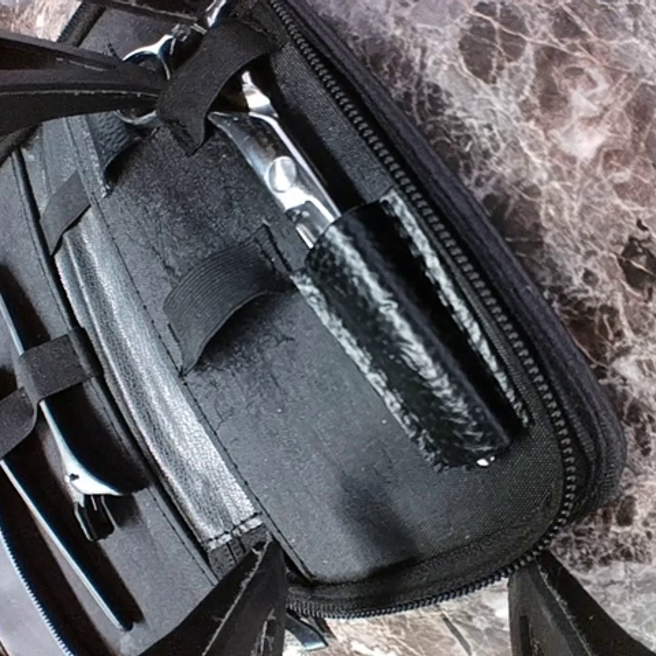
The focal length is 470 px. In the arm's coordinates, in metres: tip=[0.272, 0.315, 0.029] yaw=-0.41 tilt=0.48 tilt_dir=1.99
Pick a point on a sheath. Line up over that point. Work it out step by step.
Sheath: at (397, 340)
Going straight down, the gripper lands at: (410, 548)
Gap right in the image ≈ -0.001 m
Gap up in the image ≈ 0.050 m
Image right, in the arm's axes = (cos(yaw), sin(yaw)) = (cos(-0.41), sin(-0.41)) = (0.917, -0.399)
Image up, in the arm's axes = (-sin(yaw), cos(yaw)) = (0.399, 0.917)
Move = gap right × image right + gap up × image up = -0.001 × (0.917, -0.399) + 0.050 × (0.399, 0.917) = (0.019, 0.046) m
New position = tip + move = (0.272, 0.315) + (0.019, 0.046) = (0.291, 0.361) m
Distance to move = √(0.019² + 0.046²) = 0.050 m
Lined up to begin with (within 0.02 m)? 0.050 ≥ 0.02, so no
